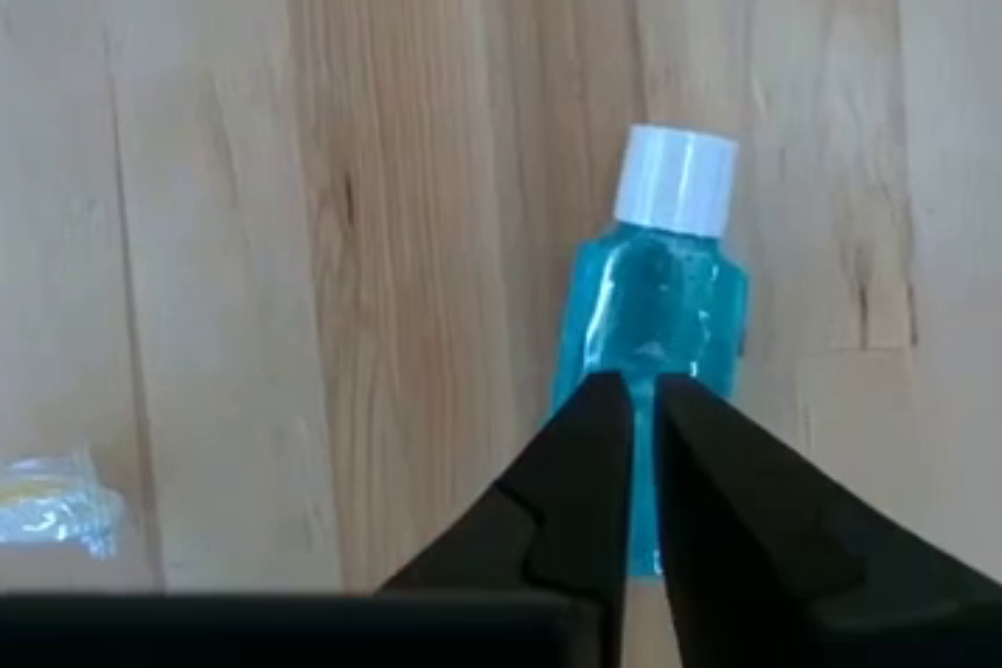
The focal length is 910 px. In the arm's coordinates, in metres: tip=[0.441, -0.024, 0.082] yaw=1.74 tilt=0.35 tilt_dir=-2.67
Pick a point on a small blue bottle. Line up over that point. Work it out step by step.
Small blue bottle: pixel (655, 301)
Where the gripper would land: (645, 338)
Gap right in the picture ≈ 0.002 m
Gap up in the picture ≈ 0.007 m
Picture right, in the arm's axes = (cos(yaw), sin(yaw)) = (cos(1.74), sin(1.74)) = (-0.168, 0.986)
Picture up, in the arm's axes = (-sin(yaw), cos(yaw)) = (-0.986, -0.168)
Move = gap right × picture right + gap up × picture up = 0.002 × (-0.168, 0.986) + 0.007 × (-0.986, -0.168) = (-0.007, 0.001) m
Goal = tip + move = (0.441, -0.024) + (-0.007, 0.001) = (0.434, -0.023) m
Length of the move = √((-0.007)² + 0.001²) = 0.007 m
Lined up before moving (within 0.02 m)? 0.007 < 0.02, so yes
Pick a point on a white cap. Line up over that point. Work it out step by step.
White cap: pixel (675, 192)
Where the gripper would land: (645, 338)
Gap right in the picture ≈ 0.006 m
Gap up in the picture ≈ 0.028 m
Picture right, in the arm's axes = (cos(yaw), sin(yaw)) = (cos(1.74), sin(1.74)) = (-0.168, 0.986)
Picture up, in the arm's axes = (-sin(yaw), cos(yaw)) = (-0.986, -0.168)
Move = gap right × picture right + gap up × picture up = 0.006 × (-0.168, 0.986) + 0.028 × (-0.986, -0.168) = (-0.029, 0.001) m
Goal = tip + move = (0.441, -0.024) + (-0.029, 0.001) = (0.412, -0.023) m
Length of the move = √((-0.029)² + 0.001²) = 0.029 m
Lined up before moving (within 0.02 m)? 0.029 ≥ 0.02, so no
